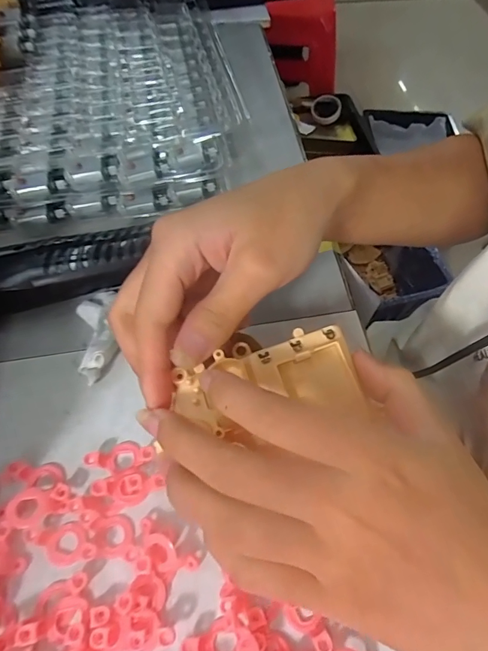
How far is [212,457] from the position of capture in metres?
0.147

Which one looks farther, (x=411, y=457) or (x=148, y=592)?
(x=148, y=592)

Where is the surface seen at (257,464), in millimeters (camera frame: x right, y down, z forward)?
(5, 47, 141)

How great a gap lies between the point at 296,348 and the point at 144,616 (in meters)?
0.133

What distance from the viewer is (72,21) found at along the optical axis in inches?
15.34

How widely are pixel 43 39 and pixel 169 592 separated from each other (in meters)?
0.436

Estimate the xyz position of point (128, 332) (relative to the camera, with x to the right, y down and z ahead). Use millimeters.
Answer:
(-52, 3, 194)

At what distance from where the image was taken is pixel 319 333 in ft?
0.632

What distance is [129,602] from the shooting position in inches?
7.16

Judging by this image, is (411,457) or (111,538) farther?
(111,538)

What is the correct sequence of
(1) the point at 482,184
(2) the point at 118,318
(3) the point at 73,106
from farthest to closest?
(3) the point at 73,106
(1) the point at 482,184
(2) the point at 118,318

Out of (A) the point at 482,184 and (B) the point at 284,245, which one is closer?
(B) the point at 284,245

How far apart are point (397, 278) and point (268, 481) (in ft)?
0.793

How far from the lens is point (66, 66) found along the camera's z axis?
14.14 inches

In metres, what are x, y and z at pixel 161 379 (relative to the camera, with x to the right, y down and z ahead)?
(-0.034, 0.023, 0.180)

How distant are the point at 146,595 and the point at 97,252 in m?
0.184

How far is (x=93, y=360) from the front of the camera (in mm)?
233

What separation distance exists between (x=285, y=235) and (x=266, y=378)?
0.064 meters

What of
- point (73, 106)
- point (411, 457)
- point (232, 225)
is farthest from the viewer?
point (73, 106)

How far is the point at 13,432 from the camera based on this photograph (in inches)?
9.23

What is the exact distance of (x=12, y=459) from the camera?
22.8cm

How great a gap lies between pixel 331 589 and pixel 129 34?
450 mm

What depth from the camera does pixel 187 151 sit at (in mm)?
299
